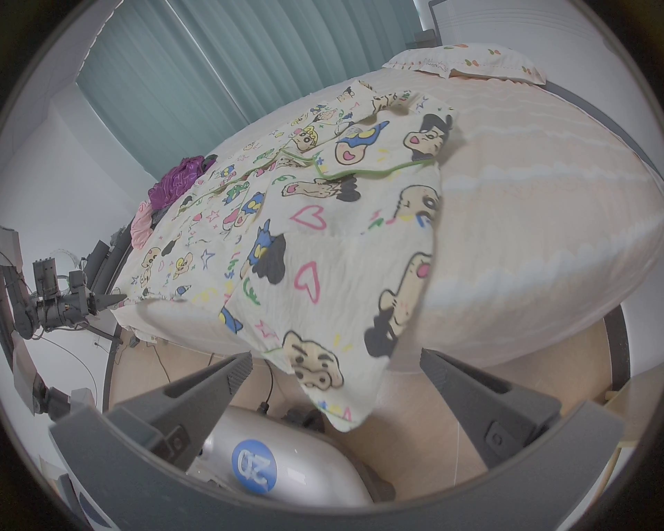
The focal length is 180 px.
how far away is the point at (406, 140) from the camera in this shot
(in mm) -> 125 millimetres
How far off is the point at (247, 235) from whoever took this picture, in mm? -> 159 millimetres
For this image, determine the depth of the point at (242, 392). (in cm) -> 51 centimetres
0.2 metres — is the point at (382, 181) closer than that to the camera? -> yes
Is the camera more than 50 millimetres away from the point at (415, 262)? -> yes
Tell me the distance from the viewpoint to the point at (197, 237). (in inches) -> 8 inches
